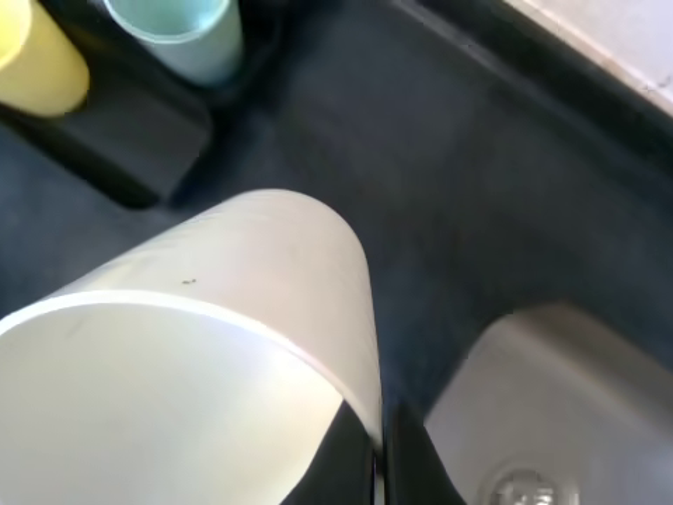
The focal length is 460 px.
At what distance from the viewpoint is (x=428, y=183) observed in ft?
1.17

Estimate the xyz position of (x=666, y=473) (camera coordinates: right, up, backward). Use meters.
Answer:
(0.266, -0.178, -0.344)

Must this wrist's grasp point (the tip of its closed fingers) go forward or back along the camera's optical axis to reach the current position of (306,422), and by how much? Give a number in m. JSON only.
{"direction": "forward", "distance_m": 0.023}

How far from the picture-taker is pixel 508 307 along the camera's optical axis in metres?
0.35

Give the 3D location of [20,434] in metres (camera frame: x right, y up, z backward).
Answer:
(-0.058, -0.034, -0.089)

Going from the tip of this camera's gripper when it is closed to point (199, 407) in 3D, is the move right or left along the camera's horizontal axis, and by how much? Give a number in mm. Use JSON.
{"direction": "left", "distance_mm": 43}

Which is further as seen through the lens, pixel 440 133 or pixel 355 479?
pixel 440 133

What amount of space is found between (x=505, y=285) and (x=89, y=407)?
1.021 feet

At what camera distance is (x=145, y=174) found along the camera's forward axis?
35.6cm

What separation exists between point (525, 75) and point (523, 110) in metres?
0.03

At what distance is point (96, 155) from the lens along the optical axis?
0.36 meters

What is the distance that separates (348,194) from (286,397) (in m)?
0.25

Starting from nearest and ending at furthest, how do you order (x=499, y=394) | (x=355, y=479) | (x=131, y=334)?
(x=355, y=479)
(x=131, y=334)
(x=499, y=394)

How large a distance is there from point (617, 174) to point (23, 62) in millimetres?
425

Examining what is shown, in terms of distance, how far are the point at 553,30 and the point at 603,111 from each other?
8.0 centimetres

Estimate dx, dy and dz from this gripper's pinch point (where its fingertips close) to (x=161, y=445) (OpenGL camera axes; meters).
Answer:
(-0.049, -0.009, -0.012)

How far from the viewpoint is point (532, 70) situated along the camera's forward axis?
14.11 inches

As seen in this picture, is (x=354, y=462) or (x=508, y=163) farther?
(x=508, y=163)

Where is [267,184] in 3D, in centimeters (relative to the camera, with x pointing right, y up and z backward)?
(-5.2, 5.2, -35.6)

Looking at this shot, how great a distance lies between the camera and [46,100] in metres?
0.33

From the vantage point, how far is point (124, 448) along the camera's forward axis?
0.10 metres

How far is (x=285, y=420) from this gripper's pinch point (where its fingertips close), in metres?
0.03

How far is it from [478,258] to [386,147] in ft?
0.37

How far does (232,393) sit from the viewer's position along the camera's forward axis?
0.12 meters

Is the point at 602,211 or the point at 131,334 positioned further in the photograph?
the point at 602,211

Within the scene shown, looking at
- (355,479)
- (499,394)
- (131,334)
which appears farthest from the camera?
(499,394)

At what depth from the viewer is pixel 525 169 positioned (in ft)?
1.17
